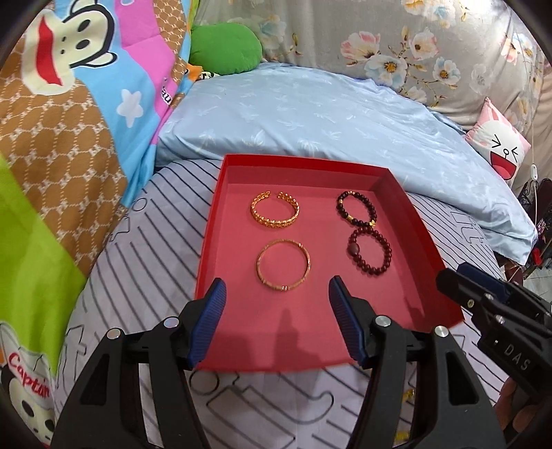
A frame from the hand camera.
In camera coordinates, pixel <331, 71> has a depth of 31.8in.
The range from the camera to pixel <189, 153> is 12.9in.
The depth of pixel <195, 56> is 22.1in.
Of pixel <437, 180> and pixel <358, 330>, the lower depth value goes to pixel <358, 330>.
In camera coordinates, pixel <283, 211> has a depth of 10.4in.
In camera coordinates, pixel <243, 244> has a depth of 9.0in.
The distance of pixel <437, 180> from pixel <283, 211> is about 12.9in.
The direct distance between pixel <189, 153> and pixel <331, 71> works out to 35.0in.
